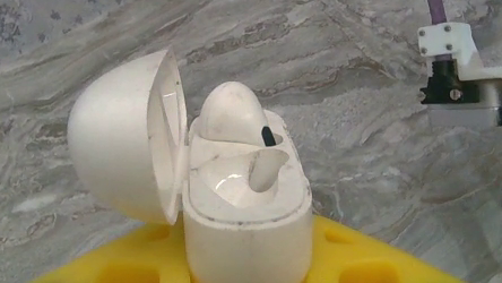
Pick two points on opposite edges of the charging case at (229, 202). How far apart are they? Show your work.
True size ~ 4.6 cm
Edges: (109, 72), (303, 282)
Apparent size = sqrt((303 - 109)**2 + (282 - 72)**2) = 286 px
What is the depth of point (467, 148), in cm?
29.8
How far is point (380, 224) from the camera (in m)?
0.265
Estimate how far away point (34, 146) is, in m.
0.389
